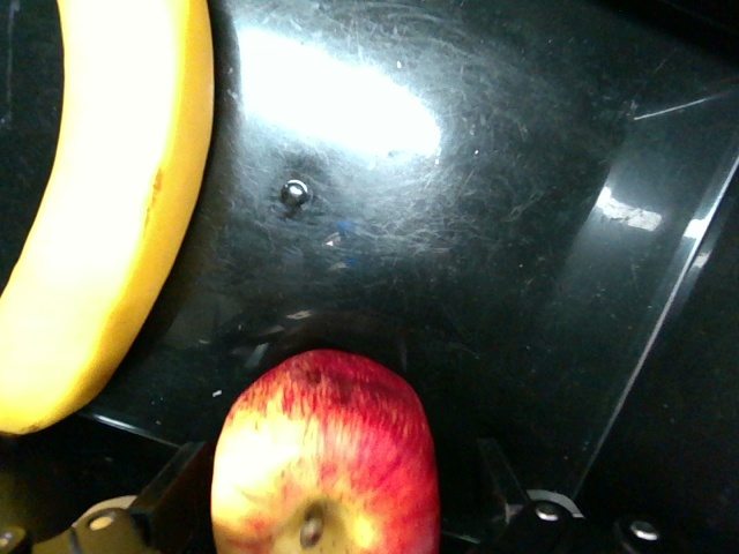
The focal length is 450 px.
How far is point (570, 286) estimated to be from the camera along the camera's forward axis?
0.17m

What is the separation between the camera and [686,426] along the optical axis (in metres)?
0.15

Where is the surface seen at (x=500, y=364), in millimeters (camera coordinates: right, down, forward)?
(50, 32, 177)

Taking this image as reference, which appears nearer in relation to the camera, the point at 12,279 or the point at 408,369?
the point at 12,279

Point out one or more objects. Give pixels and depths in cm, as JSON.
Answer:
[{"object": "box floor", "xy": [462, 221], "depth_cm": 16.7}]

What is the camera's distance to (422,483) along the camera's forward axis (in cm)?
11.5

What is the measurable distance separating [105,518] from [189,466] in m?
0.03

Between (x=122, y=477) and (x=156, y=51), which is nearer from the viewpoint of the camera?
(x=156, y=51)

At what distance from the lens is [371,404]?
122mm

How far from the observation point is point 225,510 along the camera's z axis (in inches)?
4.43

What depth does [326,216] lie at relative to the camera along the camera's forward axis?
16.4 centimetres

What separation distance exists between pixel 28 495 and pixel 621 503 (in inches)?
7.84

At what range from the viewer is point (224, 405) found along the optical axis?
0.574ft

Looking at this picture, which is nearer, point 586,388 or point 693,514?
point 693,514

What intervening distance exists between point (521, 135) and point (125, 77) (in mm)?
127

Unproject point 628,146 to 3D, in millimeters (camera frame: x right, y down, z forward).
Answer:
(94, -50, 163)

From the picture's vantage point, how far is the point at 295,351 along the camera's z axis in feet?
0.57

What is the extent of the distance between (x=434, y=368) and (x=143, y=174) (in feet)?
0.40
